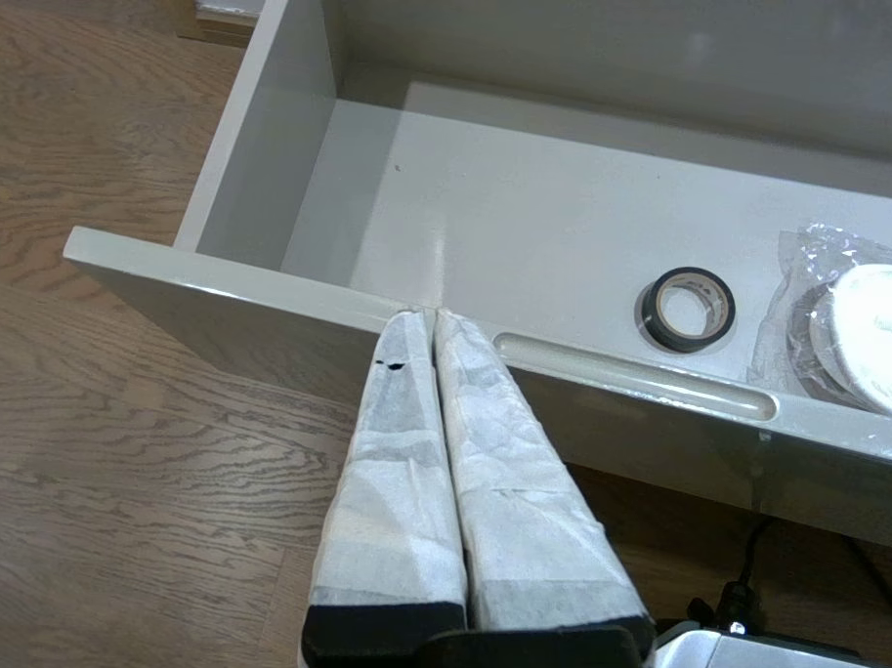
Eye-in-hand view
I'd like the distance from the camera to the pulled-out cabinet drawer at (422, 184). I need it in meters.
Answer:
0.55
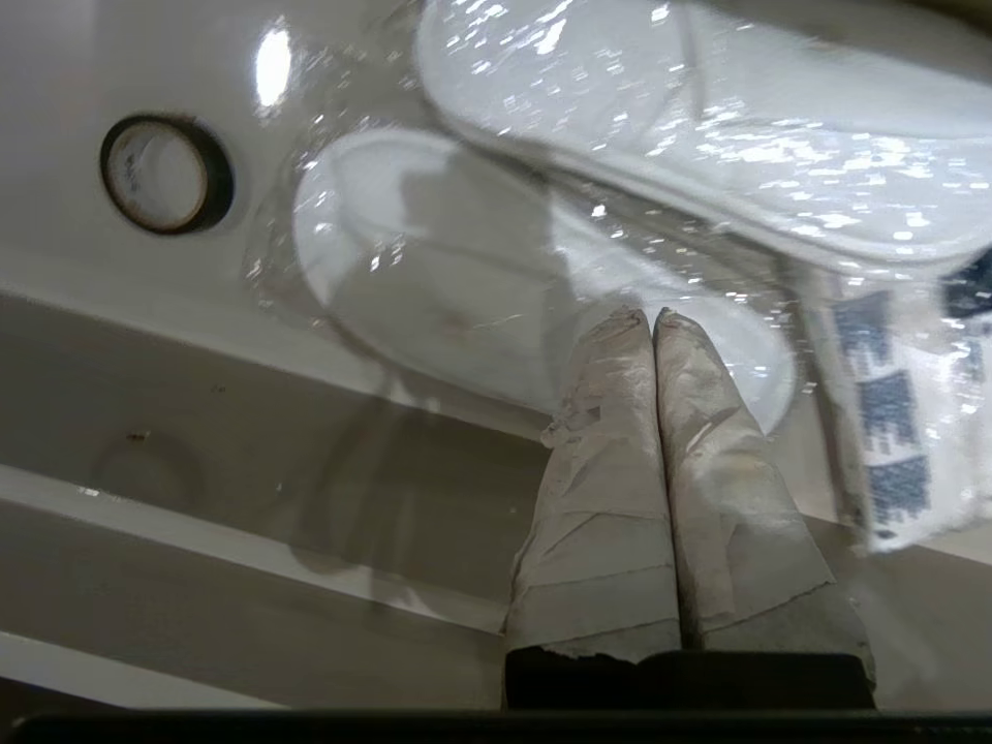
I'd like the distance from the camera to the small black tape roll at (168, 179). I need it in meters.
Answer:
0.35
